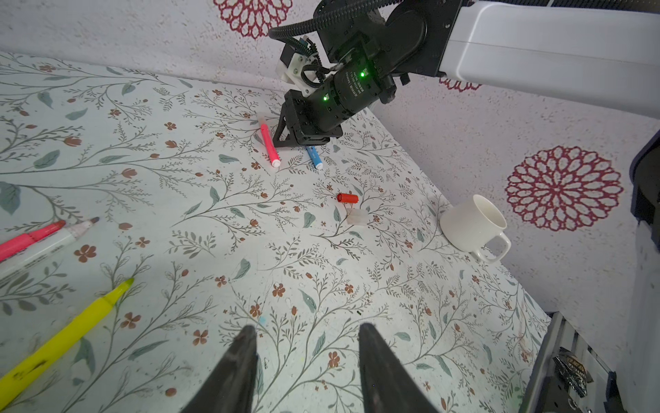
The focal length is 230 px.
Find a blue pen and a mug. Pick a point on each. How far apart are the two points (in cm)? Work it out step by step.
Blue pen: pixel (315, 154), depth ≈ 46.5 cm
Mug: pixel (473, 222), depth ≈ 46.2 cm
Offset across the image ≈ 34.3 cm
Depth offset = 46.5 − 46.2 = 0.3 cm
Total distance = √(offset across the image² + depth offset²) = √(34.3² + 0.3²) = 34.3 cm
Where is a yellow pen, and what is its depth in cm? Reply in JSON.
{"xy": [44, 355], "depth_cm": 16.9}
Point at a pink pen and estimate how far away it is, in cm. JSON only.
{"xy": [271, 151], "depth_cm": 40.7}
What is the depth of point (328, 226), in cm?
38.3
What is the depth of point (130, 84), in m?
0.383
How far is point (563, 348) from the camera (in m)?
0.454
